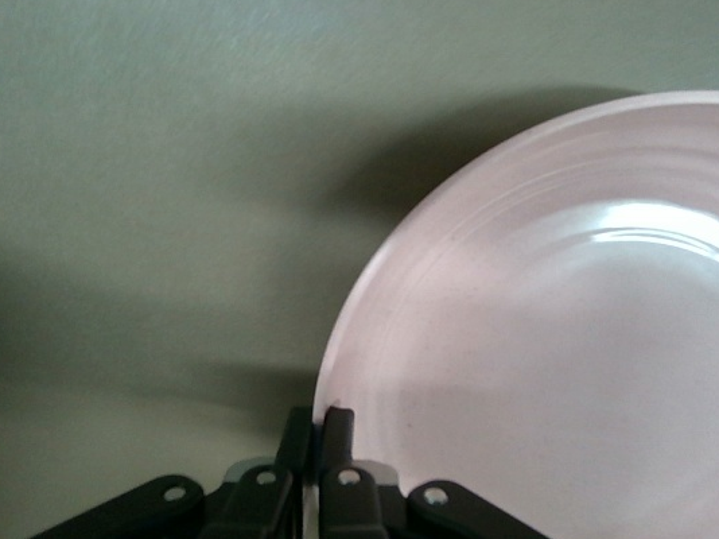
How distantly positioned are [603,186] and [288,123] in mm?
95

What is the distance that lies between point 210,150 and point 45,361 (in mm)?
98

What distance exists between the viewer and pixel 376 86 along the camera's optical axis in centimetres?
15.1

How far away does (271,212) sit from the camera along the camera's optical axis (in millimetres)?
163

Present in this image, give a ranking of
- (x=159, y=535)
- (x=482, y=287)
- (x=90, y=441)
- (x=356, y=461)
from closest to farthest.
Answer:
(x=159, y=535) < (x=356, y=461) < (x=482, y=287) < (x=90, y=441)

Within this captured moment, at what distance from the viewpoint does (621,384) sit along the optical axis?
178mm

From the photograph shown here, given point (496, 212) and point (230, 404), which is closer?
point (496, 212)

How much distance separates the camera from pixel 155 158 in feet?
0.520

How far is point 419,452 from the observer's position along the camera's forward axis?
182mm

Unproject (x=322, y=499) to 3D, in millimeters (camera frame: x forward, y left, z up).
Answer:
(112, 8, -49)

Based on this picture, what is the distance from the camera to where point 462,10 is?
0.471 ft

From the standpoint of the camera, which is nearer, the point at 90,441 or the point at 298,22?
the point at 298,22

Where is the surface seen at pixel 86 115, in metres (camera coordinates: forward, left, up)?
(0.155, 0.083, 0.047)

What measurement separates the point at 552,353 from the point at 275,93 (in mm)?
122

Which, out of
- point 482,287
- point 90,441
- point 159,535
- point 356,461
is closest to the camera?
point 159,535

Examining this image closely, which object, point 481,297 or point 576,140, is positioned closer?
point 576,140

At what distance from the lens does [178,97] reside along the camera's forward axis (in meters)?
0.153

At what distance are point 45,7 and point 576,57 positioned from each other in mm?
152

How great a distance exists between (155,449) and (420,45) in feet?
0.543

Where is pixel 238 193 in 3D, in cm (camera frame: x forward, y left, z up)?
(16.1, 3.7, 2.4)

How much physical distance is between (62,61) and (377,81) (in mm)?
93

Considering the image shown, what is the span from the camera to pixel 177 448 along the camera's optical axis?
191 mm

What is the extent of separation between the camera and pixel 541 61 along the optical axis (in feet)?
0.483
